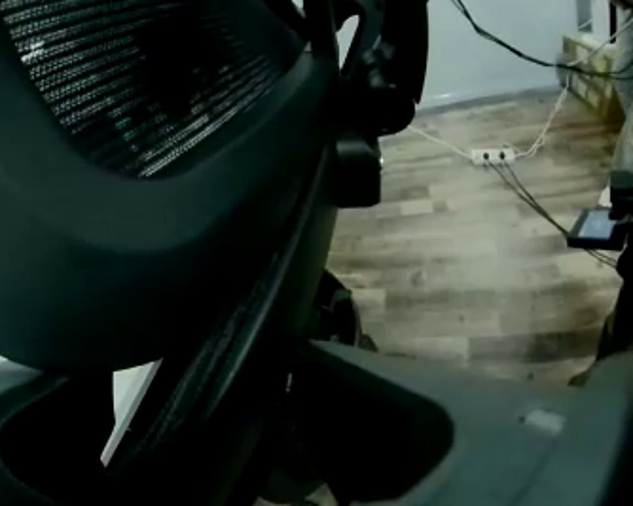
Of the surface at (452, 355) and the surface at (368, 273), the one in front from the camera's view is the surface at (452, 355).
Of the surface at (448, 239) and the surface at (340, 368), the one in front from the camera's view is the surface at (340, 368).
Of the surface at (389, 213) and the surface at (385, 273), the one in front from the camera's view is the surface at (385, 273).
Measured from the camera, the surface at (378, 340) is 3 ft away.
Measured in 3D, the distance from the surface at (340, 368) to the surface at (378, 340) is 3 ft.
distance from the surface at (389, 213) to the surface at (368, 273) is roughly 1 ft
